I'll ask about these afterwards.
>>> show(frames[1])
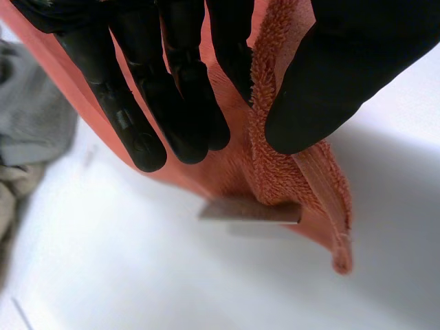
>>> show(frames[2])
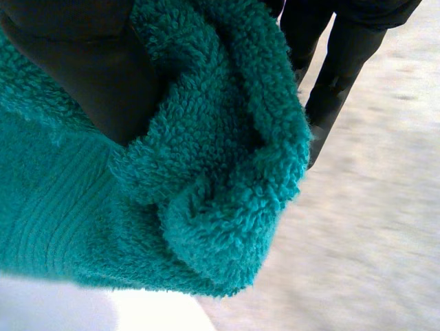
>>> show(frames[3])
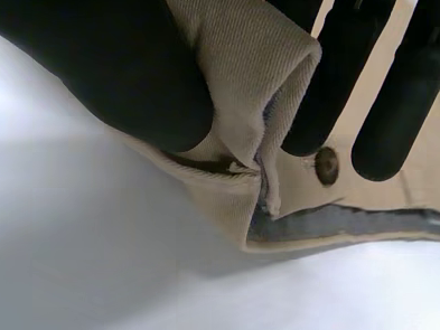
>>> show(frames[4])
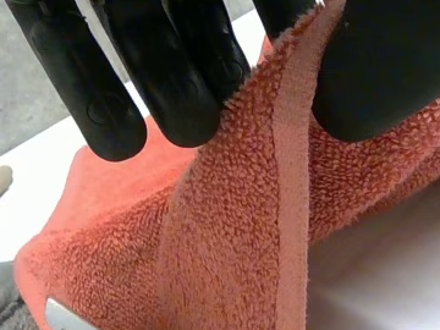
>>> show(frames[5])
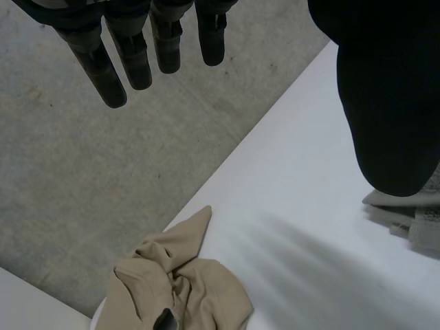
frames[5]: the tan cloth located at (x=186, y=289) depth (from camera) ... 0.361 m
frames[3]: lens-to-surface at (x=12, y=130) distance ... 0.159 m
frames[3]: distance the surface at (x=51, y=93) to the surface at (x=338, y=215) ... 0.154 m
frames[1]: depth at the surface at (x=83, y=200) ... 0.261 m
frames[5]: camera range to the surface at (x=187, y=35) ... 0.650 m
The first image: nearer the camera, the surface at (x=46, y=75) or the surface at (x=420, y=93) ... the surface at (x=420, y=93)
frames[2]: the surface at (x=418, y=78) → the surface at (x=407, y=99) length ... 0.050 m
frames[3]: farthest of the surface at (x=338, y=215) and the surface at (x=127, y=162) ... the surface at (x=338, y=215)
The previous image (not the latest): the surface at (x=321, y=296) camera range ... 0.182 m
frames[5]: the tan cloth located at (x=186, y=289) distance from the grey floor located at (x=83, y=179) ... 0.388 m
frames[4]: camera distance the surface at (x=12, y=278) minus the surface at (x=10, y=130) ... -0.380 m
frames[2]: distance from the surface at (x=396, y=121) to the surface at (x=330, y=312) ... 0.374 m
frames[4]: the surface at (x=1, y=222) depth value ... 0.388 m
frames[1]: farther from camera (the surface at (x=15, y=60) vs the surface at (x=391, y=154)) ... the surface at (x=15, y=60)
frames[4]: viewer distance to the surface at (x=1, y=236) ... 0.362 m
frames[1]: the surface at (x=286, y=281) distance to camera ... 0.168 m
